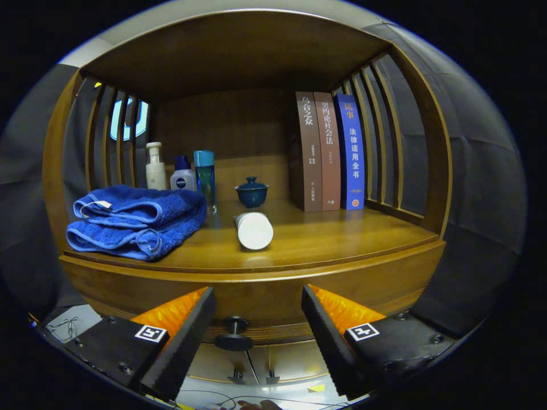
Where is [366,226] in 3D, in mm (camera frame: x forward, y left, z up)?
(243, -134, -33)

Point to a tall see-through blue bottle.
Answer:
[204, 176]

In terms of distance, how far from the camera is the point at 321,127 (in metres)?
0.310

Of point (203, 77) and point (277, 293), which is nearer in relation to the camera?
point (277, 293)

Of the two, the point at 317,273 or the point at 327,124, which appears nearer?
the point at 317,273

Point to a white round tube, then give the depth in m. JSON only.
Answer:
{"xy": [254, 229], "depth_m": 0.186}

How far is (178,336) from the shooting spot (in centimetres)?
5.8

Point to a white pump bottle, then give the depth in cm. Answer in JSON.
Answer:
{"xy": [156, 165], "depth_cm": 33.2}

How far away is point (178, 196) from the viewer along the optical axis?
0.221 metres

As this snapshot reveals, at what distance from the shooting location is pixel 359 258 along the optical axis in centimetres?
16.0

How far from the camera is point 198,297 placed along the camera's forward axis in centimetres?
11.2

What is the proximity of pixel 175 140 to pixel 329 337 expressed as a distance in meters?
0.558

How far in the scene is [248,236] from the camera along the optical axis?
18.3cm

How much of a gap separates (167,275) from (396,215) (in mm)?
339

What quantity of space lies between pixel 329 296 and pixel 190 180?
0.356 meters

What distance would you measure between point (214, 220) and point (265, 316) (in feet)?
0.687

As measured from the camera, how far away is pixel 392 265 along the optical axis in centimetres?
14.9

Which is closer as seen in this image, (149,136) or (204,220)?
(204,220)

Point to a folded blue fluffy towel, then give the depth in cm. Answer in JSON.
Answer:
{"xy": [135, 221], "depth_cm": 16.6}

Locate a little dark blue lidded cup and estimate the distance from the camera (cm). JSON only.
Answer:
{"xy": [251, 192], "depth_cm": 37.0}

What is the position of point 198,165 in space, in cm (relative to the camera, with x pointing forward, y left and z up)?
(32.9, 14.2, 8.7)

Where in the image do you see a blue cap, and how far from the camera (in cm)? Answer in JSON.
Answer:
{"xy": [182, 162], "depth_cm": 35.7}

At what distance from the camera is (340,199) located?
34.5cm
